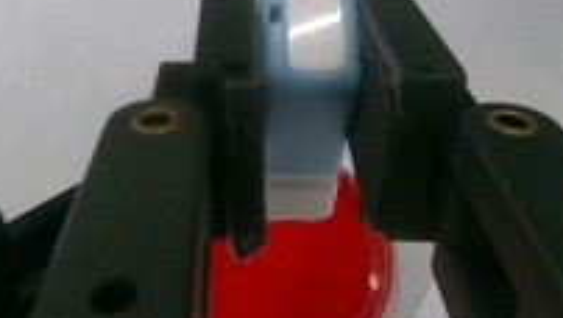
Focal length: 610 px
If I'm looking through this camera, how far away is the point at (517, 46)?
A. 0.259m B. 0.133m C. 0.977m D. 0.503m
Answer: A.
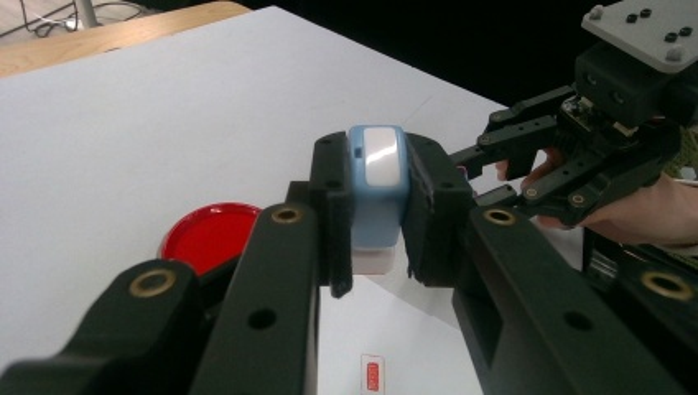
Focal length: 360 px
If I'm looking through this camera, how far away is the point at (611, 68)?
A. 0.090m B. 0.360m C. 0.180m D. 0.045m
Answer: C.
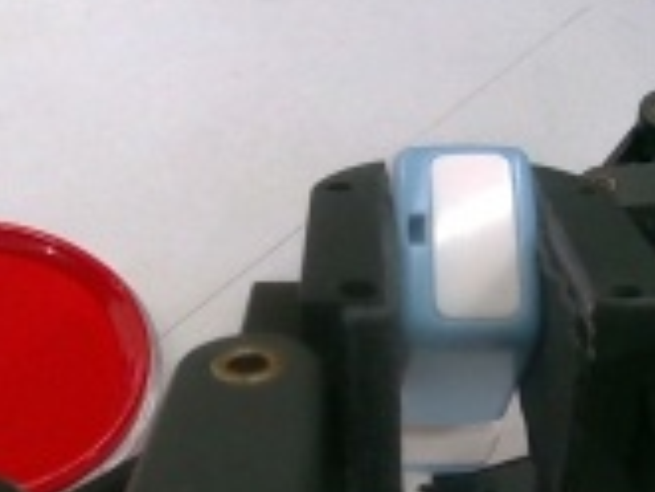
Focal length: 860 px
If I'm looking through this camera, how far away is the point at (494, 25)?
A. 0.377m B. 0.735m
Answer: A.
